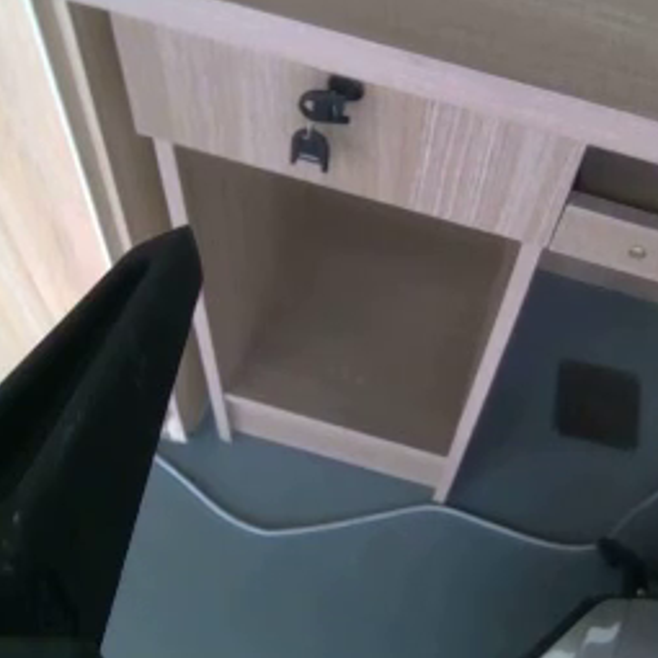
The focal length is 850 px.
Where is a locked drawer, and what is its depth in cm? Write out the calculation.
Position in the image: (427, 156)
Endpoints: (124, 71), (567, 194)
Size in pixels = √((567 − 124)² + (194 − 71)²) = 460 px
True size ≈ 26.1 cm
Distance = focal length × true size / size in pixels = 850 × 26.1 / 460 = 48.2 cm
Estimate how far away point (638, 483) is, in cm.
97.2
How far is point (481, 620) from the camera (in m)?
0.834
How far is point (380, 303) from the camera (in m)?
0.907
